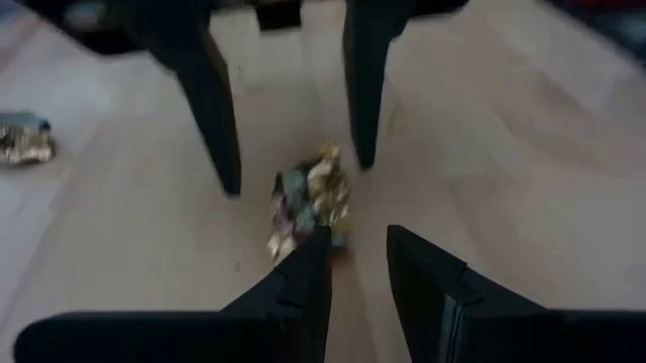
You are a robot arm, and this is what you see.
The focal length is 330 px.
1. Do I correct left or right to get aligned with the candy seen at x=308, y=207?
left
